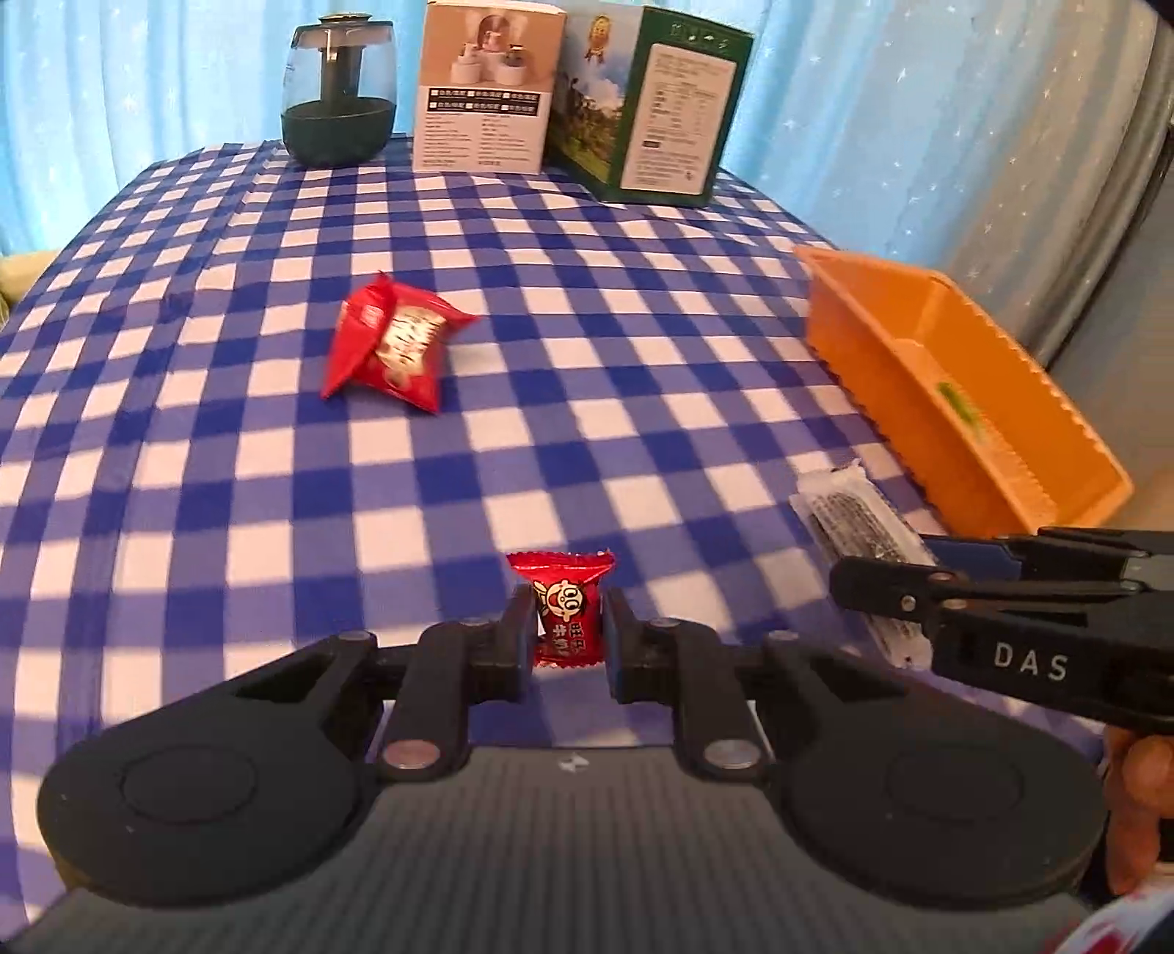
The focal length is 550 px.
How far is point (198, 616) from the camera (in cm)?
16.9
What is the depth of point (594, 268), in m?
0.385
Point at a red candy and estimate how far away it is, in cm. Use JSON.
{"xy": [562, 617], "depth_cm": 14.3}
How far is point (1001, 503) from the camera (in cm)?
21.8
